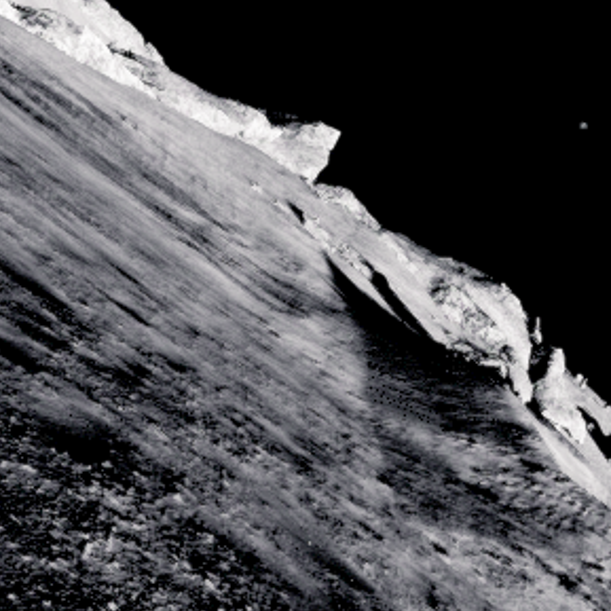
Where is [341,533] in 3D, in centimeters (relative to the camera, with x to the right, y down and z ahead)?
(37, 251, 785)

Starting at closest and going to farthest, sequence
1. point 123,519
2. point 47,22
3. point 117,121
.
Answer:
point 123,519
point 117,121
point 47,22

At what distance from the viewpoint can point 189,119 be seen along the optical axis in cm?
3986

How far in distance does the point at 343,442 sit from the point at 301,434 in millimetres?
2014

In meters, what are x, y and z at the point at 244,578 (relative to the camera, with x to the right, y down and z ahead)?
(-0.41, 1.74, 4.51)

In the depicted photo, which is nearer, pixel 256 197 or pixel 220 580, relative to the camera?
pixel 220 580

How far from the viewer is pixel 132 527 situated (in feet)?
12.4

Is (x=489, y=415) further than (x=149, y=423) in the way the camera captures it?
Yes

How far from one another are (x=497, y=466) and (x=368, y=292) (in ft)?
64.1

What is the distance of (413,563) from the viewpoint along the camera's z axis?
30.8ft

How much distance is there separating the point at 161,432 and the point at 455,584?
253 inches

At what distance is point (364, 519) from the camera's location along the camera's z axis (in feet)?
30.6

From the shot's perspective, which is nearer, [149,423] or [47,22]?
[149,423]

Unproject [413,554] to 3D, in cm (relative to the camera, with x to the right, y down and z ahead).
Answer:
(145, 340, 982)

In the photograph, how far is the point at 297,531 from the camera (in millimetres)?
6605

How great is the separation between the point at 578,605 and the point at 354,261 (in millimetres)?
27642

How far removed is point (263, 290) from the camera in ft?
71.8

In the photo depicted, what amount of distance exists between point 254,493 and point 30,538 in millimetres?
3776

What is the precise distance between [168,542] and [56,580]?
125 centimetres

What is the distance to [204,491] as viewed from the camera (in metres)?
5.34

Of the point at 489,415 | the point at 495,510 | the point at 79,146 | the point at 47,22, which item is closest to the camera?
the point at 495,510

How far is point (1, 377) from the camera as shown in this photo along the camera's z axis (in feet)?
13.7

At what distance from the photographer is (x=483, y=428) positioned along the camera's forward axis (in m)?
21.6
